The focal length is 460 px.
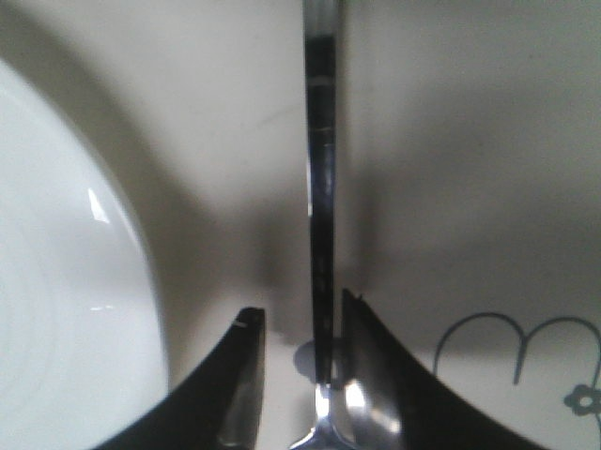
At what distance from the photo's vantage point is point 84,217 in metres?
0.124

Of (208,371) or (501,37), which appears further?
(501,37)

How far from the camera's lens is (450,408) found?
0.231 ft

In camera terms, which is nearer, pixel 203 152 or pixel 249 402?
pixel 249 402

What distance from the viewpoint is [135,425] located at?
0.224ft

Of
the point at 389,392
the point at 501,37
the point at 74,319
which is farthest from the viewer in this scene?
the point at 74,319

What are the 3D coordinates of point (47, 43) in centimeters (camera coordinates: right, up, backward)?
(-6.2, 4.3, -11.6)

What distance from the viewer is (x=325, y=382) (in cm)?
14.2

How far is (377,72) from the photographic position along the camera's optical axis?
117mm

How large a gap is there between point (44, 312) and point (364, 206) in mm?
99

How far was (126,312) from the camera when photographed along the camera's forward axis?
130mm

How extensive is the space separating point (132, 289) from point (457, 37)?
106 millimetres

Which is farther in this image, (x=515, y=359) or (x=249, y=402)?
(x=515, y=359)

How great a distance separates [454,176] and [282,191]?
0.151 ft

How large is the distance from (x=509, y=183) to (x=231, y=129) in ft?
0.245

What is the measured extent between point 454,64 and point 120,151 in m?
0.089

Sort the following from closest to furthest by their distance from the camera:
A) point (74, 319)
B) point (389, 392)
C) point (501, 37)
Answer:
1. point (389, 392)
2. point (501, 37)
3. point (74, 319)

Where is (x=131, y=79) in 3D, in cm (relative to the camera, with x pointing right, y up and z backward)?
(-4.2, 3.4, -11.8)

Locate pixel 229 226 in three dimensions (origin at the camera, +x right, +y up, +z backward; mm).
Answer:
(-19, -3, -129)

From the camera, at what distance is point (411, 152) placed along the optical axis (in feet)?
0.400

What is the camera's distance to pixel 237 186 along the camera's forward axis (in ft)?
0.412

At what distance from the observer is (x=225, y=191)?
126 millimetres
